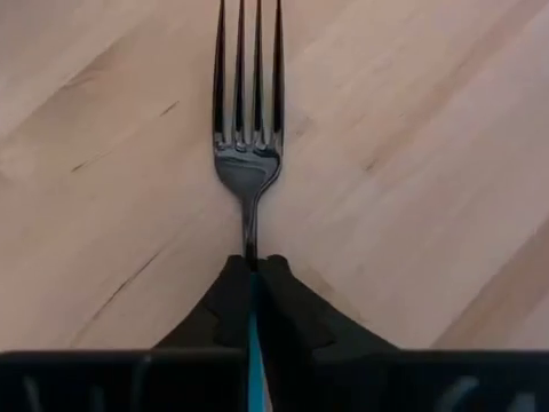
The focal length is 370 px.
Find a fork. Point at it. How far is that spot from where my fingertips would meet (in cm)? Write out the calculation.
Where the fingertips would meet: pixel (256, 271), depth ≈ 10.9 cm
Fork: pixel (247, 148), depth ≈ 10.5 cm
Forward = object depth − fingertip depth = 10.5 − 10.9 = -0.4 cm
Right of the fingertips ≈ -0.3 cm
Down from the fingertips ≈ -3.6 cm
Straight-line distance = √(forward² + right² + down²) = √((-0.4)² + (-0.3)² + (-3.6)²) = 3.6 cm
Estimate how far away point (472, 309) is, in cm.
10.1
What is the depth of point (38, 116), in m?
0.108
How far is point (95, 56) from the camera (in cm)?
11.0
